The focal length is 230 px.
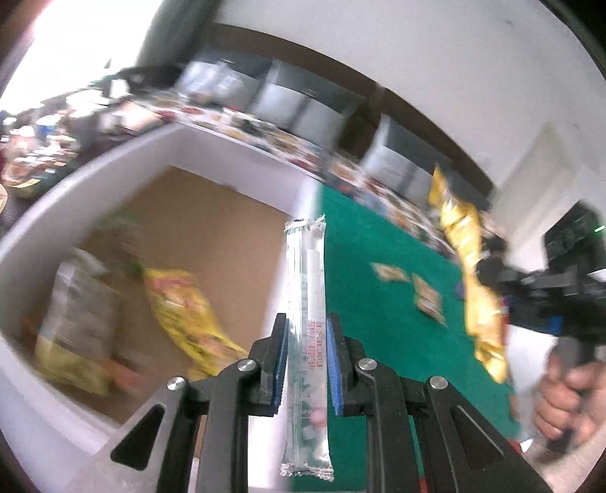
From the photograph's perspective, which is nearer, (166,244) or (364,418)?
(364,418)

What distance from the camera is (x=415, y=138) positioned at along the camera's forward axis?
1.247 meters

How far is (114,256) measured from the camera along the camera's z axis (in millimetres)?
224

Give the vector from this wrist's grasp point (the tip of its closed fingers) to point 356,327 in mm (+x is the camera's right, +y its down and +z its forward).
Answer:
(84, 74, 231)

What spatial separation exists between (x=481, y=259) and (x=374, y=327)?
273mm

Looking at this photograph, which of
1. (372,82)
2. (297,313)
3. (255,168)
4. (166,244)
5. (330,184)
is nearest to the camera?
(297,313)

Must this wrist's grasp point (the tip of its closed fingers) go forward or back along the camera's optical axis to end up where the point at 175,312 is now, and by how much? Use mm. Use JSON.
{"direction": "forward", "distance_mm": 92}

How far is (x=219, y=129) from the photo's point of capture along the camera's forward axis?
0.833 meters

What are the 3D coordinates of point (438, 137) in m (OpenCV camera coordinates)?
(0.938, -0.862, 1.280)

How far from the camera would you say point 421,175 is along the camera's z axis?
1.318m

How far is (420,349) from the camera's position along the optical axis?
1.292 feet

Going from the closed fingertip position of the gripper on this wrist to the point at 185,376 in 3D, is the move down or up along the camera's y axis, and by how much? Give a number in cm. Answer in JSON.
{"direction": "down", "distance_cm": 8.4}

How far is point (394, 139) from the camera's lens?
124.0cm

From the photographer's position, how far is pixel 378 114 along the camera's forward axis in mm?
1243

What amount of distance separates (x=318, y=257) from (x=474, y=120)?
1972 mm

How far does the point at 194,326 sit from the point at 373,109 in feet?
5.087

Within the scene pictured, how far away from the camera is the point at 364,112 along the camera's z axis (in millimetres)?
1243

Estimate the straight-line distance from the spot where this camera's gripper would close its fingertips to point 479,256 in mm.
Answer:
132

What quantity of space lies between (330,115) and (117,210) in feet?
4.070

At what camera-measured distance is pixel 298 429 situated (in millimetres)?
90

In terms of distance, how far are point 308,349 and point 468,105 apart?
1.990 metres

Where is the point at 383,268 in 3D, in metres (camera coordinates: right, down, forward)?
(0.181, 0.018, 0.521)

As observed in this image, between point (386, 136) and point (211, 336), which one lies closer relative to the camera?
point (211, 336)

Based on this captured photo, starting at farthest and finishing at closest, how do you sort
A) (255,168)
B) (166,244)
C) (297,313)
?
(255,168) → (166,244) → (297,313)

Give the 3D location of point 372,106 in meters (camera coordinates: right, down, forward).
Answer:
(0.436, -0.990, 1.218)

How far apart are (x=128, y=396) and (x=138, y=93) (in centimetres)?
151.3

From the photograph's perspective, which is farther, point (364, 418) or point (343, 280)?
point (343, 280)
